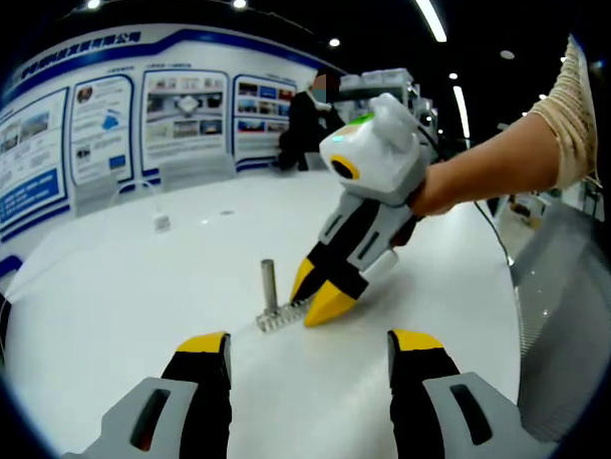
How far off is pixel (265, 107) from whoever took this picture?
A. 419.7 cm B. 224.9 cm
B. 224.9 cm
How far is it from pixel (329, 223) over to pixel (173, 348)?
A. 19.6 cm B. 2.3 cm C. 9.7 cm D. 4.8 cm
A. 19.6 cm
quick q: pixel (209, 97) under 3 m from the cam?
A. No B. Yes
B. Yes
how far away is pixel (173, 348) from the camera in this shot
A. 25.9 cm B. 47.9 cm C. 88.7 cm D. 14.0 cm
D. 14.0 cm
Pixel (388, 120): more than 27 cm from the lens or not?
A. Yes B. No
B. No
